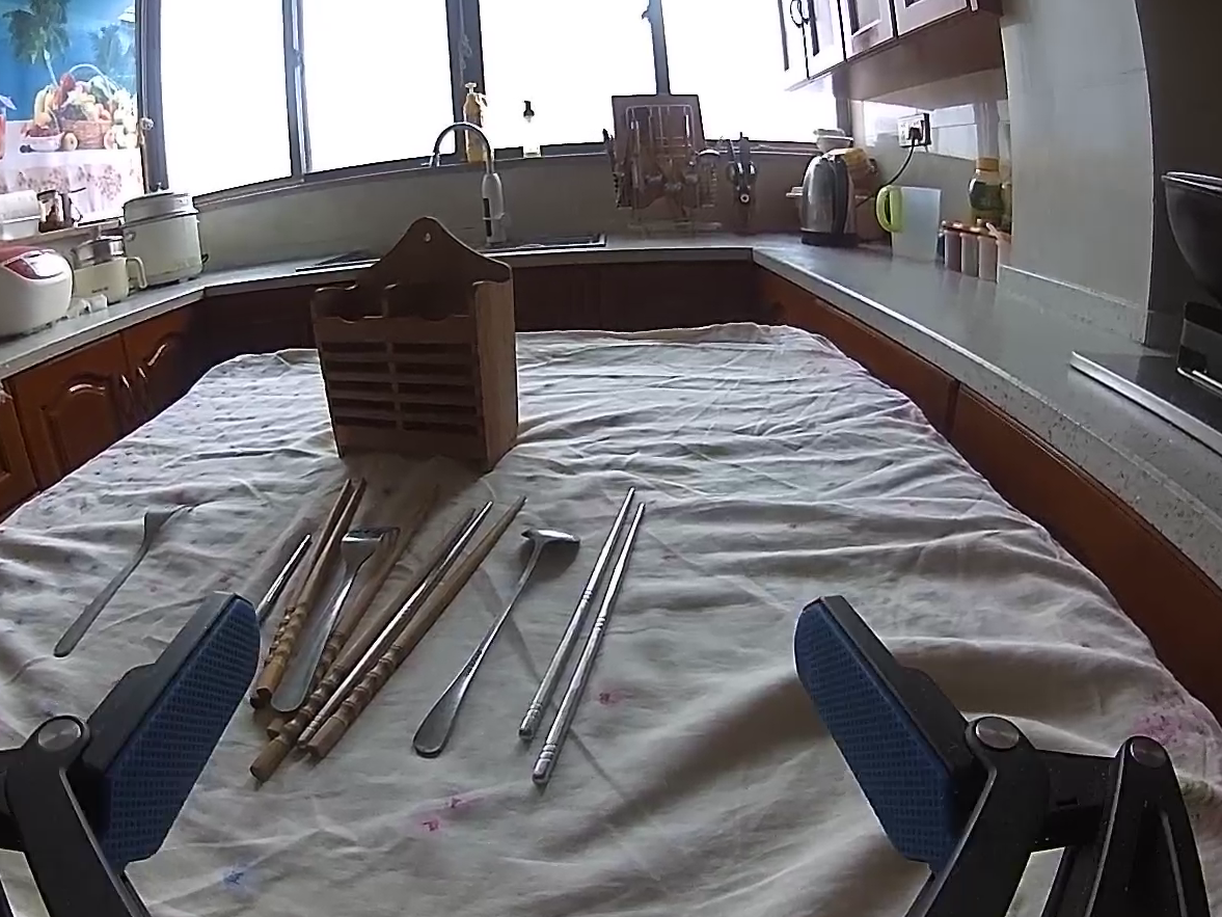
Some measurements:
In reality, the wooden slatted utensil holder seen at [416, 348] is 6.2 in wide.
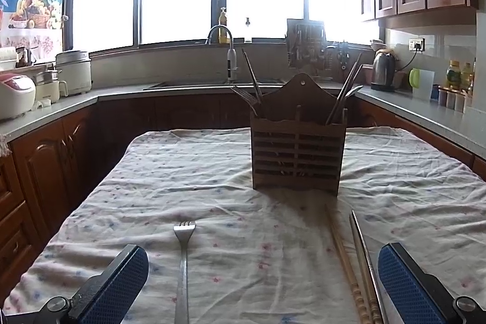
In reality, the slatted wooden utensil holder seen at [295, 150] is 5.7 in wide.
